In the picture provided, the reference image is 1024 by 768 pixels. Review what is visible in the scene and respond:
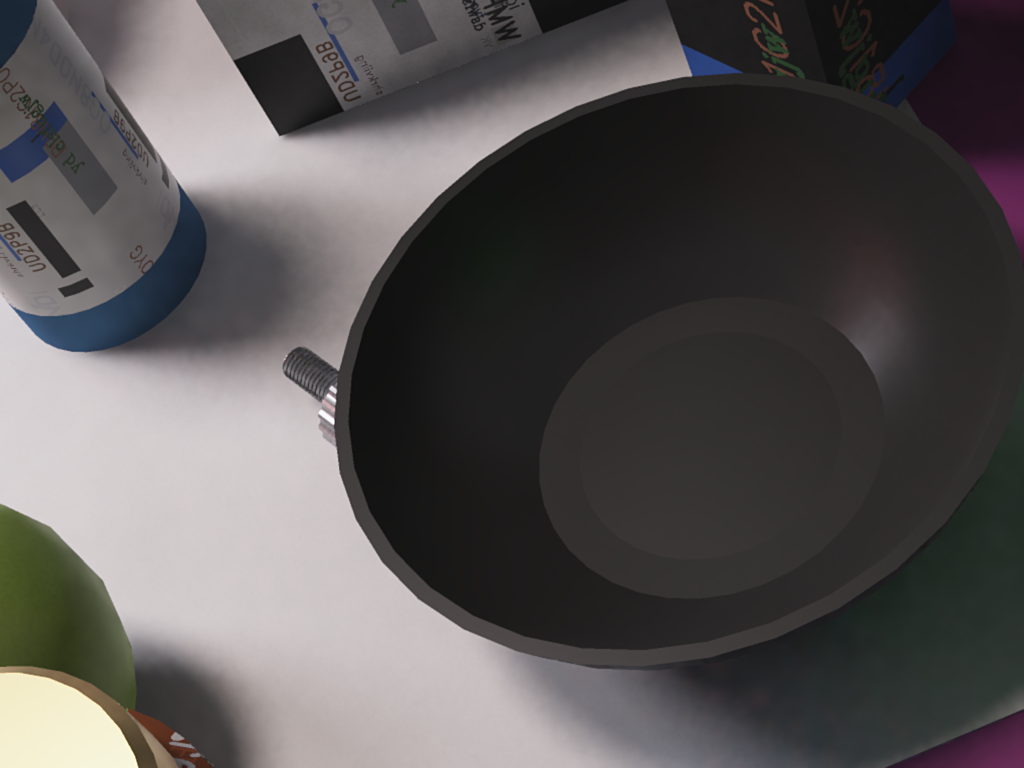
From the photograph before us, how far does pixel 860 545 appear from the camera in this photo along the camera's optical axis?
374 millimetres

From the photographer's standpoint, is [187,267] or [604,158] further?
[187,267]

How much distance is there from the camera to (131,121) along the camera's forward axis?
0.457m

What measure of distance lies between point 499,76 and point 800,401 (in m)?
0.128

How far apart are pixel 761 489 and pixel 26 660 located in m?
0.142

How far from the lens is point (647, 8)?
1.584 feet

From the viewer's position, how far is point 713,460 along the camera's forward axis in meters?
0.401

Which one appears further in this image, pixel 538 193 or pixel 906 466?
pixel 538 193

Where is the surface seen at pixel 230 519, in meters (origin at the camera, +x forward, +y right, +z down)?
(0.436, -0.061, 0.029)

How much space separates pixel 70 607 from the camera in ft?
1.219

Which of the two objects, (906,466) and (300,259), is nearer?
(906,466)

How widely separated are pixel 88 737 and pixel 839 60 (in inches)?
8.68

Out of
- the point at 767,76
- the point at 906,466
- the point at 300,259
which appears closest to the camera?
the point at 906,466

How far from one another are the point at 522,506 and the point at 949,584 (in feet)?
0.281

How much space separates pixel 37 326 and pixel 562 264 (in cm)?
13.2

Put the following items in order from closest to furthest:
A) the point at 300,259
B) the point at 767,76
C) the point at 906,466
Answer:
the point at 906,466, the point at 767,76, the point at 300,259

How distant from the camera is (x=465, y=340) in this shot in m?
0.418

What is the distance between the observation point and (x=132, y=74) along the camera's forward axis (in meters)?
0.528

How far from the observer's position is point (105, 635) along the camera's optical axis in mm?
378

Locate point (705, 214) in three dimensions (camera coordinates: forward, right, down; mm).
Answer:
(422, 40, -35)

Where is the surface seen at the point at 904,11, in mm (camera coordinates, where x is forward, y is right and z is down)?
(426, 82, -78)

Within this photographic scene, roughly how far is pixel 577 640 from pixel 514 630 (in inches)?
0.55

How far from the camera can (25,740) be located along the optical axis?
0.278m
